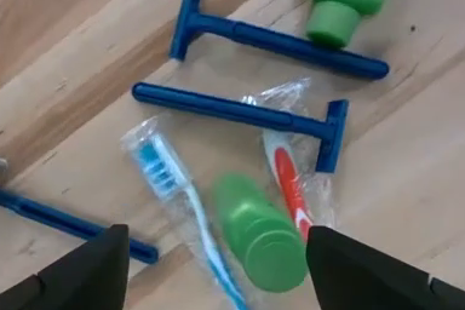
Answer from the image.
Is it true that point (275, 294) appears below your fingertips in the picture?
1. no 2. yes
2
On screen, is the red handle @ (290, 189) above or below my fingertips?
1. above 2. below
1
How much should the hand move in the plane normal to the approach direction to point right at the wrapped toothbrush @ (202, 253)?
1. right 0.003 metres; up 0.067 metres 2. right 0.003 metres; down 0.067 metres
2
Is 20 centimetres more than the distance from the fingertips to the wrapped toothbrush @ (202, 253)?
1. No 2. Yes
2
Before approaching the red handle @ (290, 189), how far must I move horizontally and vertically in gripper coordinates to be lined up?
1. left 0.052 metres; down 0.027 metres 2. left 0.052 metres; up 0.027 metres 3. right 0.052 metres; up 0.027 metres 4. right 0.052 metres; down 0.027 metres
4
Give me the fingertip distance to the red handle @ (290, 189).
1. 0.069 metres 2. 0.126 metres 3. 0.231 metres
2
